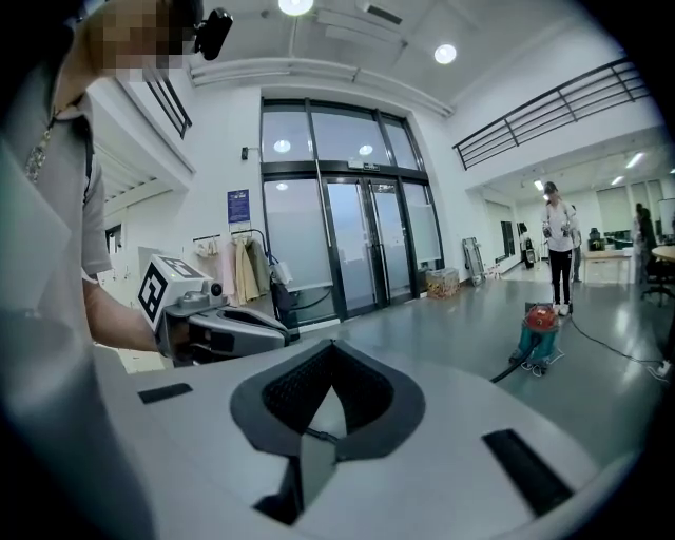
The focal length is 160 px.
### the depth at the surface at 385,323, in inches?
90.8 inches

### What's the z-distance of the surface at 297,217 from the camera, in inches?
103.7 inches

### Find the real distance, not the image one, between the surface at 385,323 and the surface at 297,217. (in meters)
2.202 meters

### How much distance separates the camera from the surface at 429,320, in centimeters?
205.4 centimeters

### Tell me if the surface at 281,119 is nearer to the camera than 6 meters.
yes

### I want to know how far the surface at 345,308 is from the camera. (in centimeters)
274.6 centimeters

